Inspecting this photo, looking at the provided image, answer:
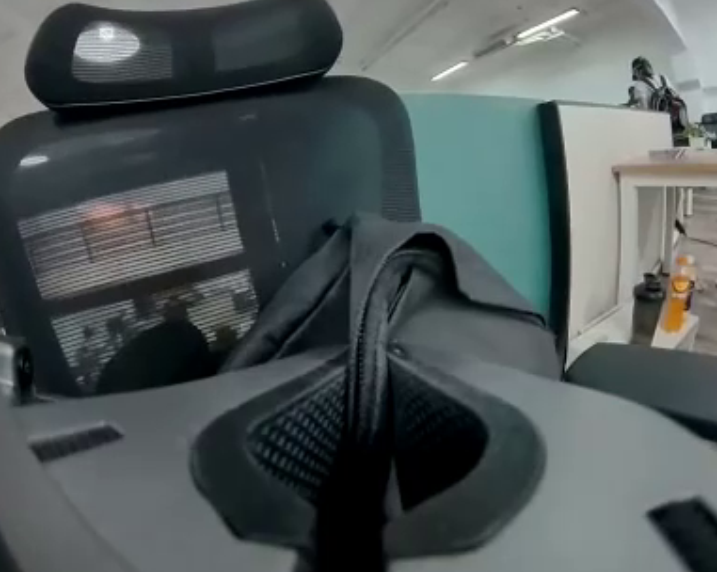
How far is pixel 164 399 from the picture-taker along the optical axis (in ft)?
0.23

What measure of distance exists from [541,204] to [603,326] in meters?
0.48

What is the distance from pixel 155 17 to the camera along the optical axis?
206mm

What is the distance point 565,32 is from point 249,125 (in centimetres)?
576.4

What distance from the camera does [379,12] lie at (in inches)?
111.77

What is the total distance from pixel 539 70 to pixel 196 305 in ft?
19.55

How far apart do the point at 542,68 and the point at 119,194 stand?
234.63 inches

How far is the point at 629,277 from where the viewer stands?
2.725ft

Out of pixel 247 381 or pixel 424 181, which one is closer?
pixel 247 381

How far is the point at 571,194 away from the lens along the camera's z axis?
0.63 meters

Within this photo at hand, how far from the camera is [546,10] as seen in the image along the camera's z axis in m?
2.42

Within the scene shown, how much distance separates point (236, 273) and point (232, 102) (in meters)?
0.19

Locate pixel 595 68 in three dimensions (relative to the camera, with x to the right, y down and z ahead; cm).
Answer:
(381.8, -318.9, 276.2)

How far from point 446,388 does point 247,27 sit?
0.40 metres

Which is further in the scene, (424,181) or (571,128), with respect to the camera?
(571,128)

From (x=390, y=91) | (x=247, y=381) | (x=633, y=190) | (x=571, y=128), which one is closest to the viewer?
(x=247, y=381)

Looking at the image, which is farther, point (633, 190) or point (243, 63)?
point (633, 190)

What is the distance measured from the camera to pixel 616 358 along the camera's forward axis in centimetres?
20.8

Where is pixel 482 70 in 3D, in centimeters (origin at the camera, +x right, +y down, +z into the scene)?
(247.7, -412.2, 422.5)

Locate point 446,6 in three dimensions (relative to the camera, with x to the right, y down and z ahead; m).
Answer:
(1.247, -3.861, 2.654)

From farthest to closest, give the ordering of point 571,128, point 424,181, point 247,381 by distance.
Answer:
point 571,128
point 424,181
point 247,381

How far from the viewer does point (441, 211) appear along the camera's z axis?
506 mm

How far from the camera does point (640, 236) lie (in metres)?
0.83
